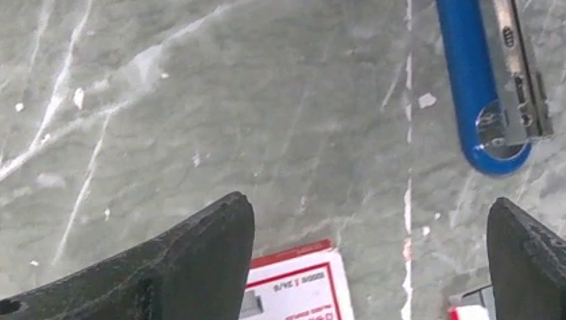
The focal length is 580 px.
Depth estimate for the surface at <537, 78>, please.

About 0.236 metres.

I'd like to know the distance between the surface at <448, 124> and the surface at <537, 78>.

About 0.047 metres.

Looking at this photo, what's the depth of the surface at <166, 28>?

About 0.245 metres.

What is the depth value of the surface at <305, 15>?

About 0.255 metres.

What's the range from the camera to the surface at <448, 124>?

About 0.266 metres.

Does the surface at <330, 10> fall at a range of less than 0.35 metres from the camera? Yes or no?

Yes.

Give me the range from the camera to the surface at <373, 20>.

About 0.261 metres.

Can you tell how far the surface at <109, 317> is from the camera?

About 0.081 metres.

